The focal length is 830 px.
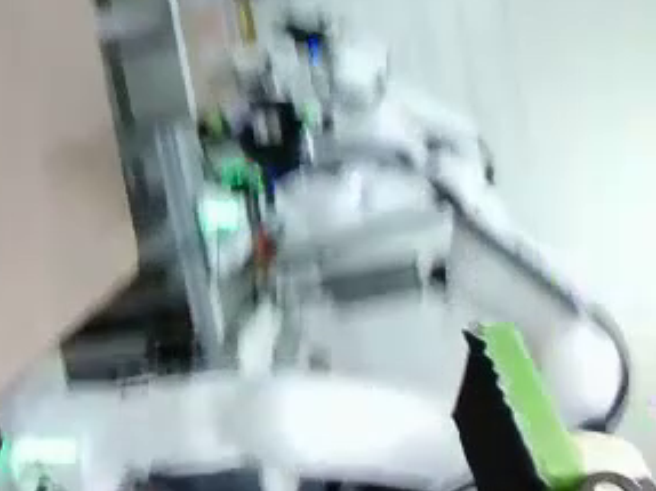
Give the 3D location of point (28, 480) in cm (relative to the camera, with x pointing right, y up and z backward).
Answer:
(-36.0, -30.1, -95.8)

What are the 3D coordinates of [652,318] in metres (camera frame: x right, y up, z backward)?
(1.497, -0.357, -3.625)

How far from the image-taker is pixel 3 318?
72.3 cm

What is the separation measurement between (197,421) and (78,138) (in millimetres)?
365

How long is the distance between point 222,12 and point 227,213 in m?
0.561

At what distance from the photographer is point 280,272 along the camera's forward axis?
2.561 metres

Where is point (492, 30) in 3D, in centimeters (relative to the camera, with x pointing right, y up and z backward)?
(72.2, 89.6, -342.7)

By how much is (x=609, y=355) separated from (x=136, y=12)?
55.49 inches

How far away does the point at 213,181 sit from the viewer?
2.191 meters

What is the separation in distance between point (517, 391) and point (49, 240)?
782 millimetres

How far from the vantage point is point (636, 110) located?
342.1 centimetres

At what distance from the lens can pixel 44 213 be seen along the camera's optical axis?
2.717 ft

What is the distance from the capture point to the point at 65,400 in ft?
3.251

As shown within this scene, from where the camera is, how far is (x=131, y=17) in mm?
1882

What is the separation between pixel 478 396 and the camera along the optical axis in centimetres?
13.8

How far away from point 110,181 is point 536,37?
2.765 metres

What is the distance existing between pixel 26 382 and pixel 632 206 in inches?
120.92

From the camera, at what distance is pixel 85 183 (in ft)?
3.101
